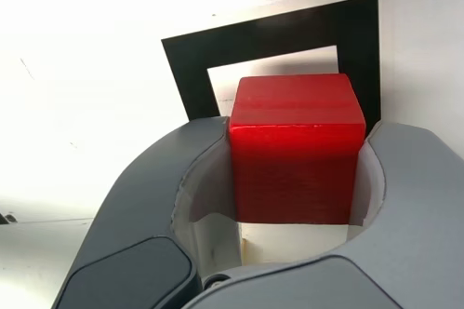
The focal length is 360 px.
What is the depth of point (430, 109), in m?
0.173
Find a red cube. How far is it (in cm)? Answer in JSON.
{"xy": [296, 126], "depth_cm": 10.5}
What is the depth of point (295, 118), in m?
0.108
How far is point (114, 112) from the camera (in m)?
0.201
